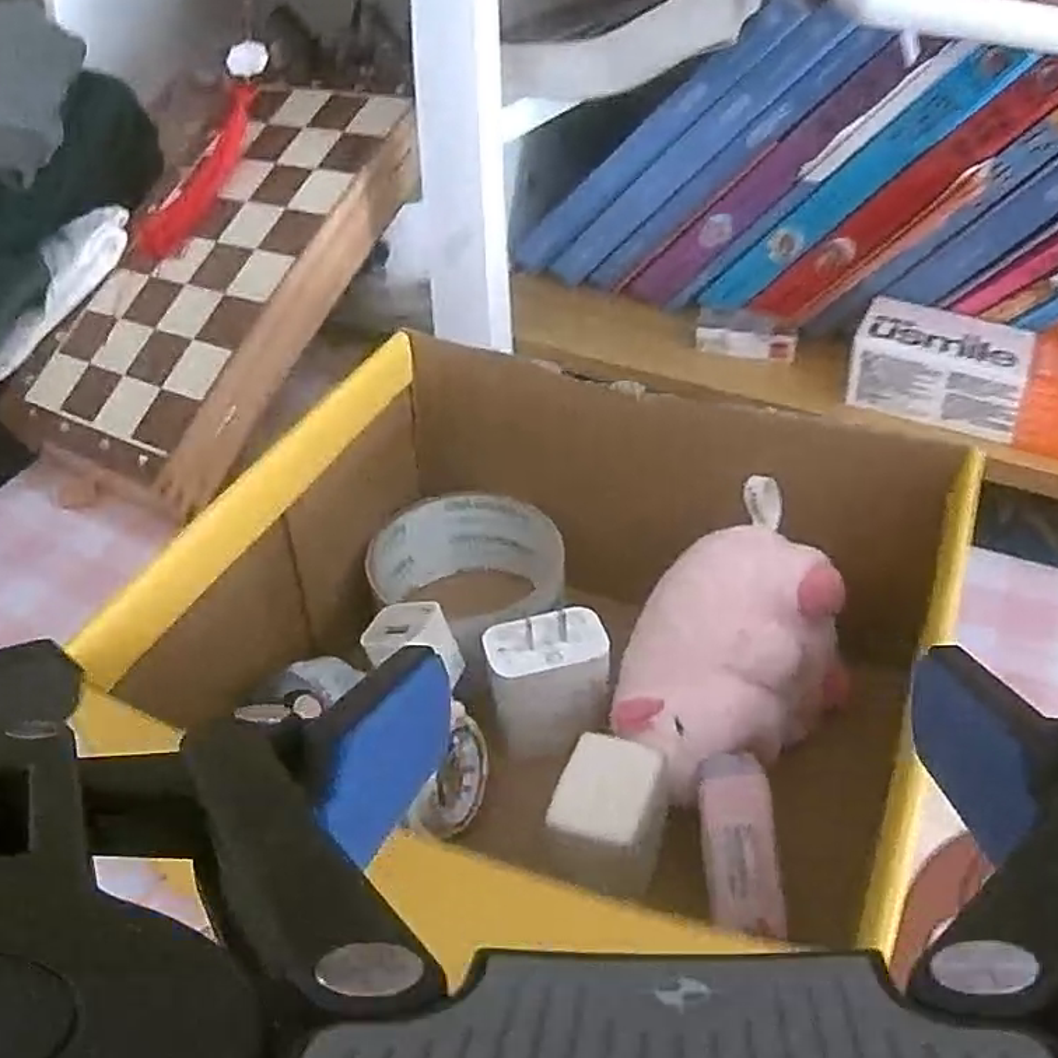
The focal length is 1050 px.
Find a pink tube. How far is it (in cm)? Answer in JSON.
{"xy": [745, 850], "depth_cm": 31.1}
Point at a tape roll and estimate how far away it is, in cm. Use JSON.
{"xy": [465, 556], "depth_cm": 45.6}
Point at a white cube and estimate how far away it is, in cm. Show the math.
Pixel: (605, 801)
Edges: (551, 795), (663, 833)
Apparent size = sqrt((663 - 551)^2 + (833 - 795)^2) = 118 px
Physical size: about 3.7 cm
Distance from the camera = focal length * physical size / apparent size = 1050 * 3.7 / 118 = 32.9 cm
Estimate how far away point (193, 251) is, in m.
0.530
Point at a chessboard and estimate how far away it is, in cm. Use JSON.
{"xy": [220, 269], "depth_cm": 52.0}
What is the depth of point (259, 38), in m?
0.778
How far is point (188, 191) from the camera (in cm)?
54.9
